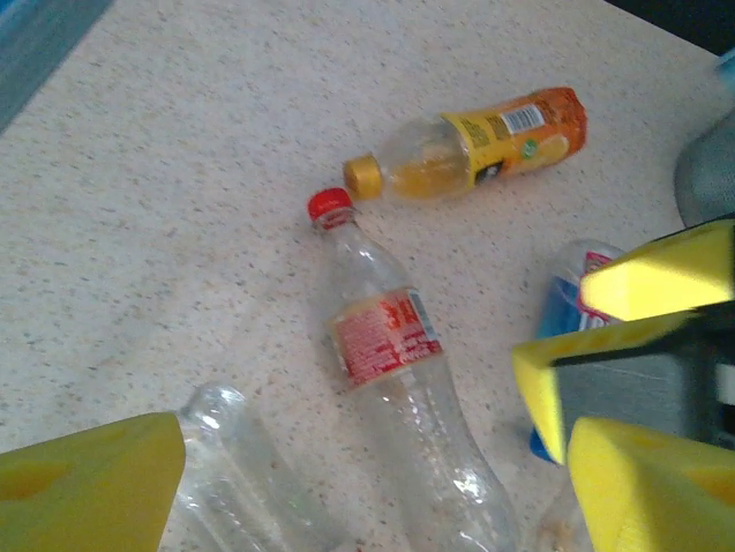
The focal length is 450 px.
So how far away from us is the blue-labelled bottle at pixel 565,311 in this picture?
(A) 31.1 cm (B) 90.1 cm (C) 52.9 cm
-> (A) 31.1 cm
Given the surface at 399,121 and the surface at 665,164, return the one farther from the camera.
(A) the surface at 399,121 (B) the surface at 665,164
-> (B) the surface at 665,164
From where the camera is, is the surface at 682,180 the more distant one compared to the surface at 645,310?
(A) No (B) Yes
-> (B) Yes
Between the surface at 682,180 and the blue-labelled bottle at pixel 565,311, what's the distance?
(A) 13.6 cm (B) 24.3 cm
-> (B) 24.3 cm
Compute the norm of the vector from the surface at 665,164 to the surface at 457,103.
(A) 5.9 cm (B) 3.0 cm (C) 11.6 cm (D) 22.9 cm
-> (D) 22.9 cm
please estimate depth for the surface at 457,103
(A) 41.3 cm (B) 84.8 cm
-> (A) 41.3 cm
Depth of the surface at 194,194 from the viewer?
(A) 19.4 cm (B) 32.1 cm (C) 11.7 cm
-> (B) 32.1 cm
Please determine how far apart the surface at 645,310 and the surface at 399,121 are.
(A) 12.5 cm (B) 26.2 cm
-> (B) 26.2 cm
